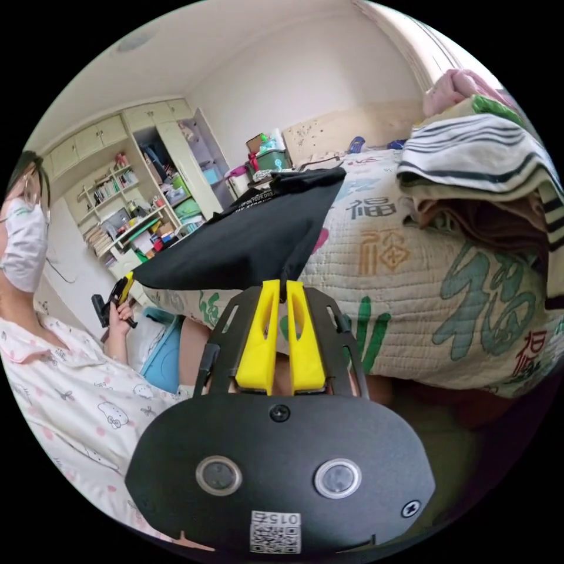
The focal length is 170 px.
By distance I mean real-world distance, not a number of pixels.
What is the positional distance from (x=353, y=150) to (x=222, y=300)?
3.34 metres

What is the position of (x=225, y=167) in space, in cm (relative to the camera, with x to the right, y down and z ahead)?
(-153.0, -320.3, 363.8)

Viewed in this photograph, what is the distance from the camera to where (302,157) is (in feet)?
9.22

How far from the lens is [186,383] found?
610 mm

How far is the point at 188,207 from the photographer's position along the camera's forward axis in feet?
10.98

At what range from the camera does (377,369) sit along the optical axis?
0.28 meters

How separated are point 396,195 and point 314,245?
11.17 inches

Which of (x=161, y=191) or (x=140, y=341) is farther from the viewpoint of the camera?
(x=161, y=191)

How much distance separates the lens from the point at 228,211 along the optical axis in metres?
0.83

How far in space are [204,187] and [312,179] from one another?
4.15 m

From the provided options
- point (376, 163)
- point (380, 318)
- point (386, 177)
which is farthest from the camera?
point (376, 163)

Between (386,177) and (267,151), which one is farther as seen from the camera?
(267,151)

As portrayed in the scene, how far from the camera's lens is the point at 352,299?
0.29 metres

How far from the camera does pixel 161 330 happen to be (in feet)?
2.97

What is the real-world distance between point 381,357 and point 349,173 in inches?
34.52

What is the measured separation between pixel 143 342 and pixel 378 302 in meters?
1.28

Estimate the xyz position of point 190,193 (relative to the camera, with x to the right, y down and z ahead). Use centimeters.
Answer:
(-221.8, -225.8, 329.1)

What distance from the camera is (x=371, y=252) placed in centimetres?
28.6

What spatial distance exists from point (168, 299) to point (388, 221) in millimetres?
981

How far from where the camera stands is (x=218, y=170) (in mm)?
3771

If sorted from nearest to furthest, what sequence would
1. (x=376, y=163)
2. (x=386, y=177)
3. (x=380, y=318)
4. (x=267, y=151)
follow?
(x=380, y=318)
(x=386, y=177)
(x=376, y=163)
(x=267, y=151)

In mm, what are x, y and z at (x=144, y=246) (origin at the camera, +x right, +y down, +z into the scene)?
(-3124, -918, 2941)

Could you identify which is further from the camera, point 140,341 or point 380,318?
point 140,341
